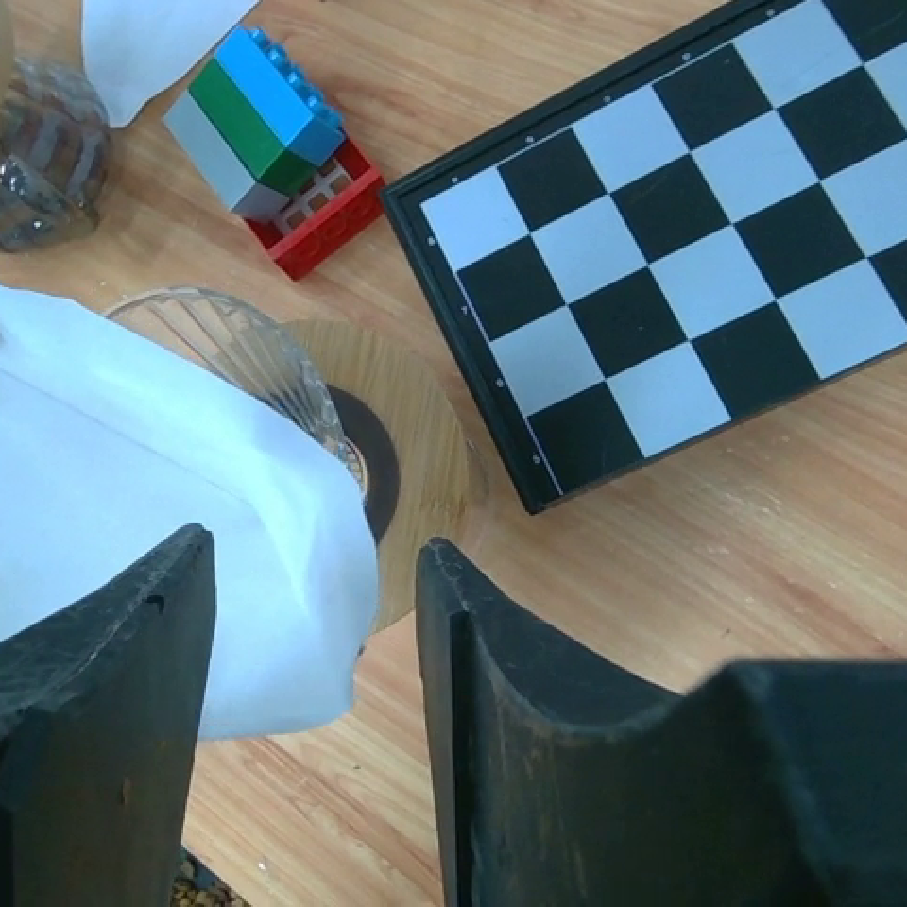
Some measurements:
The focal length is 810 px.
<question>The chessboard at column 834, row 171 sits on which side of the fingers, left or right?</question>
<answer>Right</answer>
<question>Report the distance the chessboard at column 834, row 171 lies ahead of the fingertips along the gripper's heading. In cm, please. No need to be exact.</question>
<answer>~21 cm</answer>
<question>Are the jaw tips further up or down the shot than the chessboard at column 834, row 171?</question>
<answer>Down</answer>
